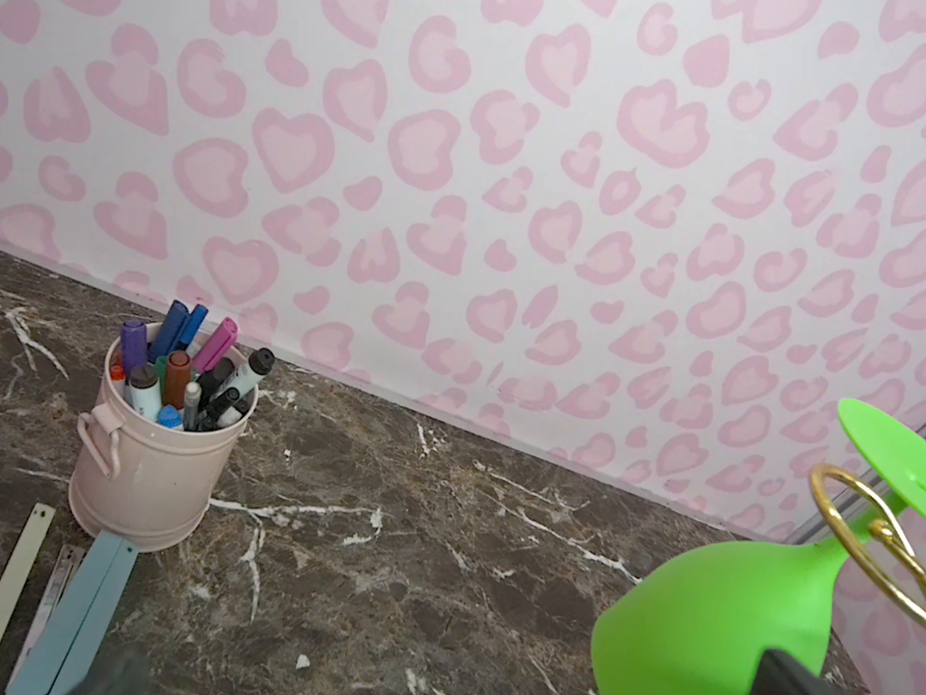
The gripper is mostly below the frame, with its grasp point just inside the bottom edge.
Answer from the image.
For the fingers to line up with the pen pot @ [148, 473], the hand should shift 18 centimetres left.
In the pointing direction, the distance still to close between the jaws and the pen pot is 23 centimetres.
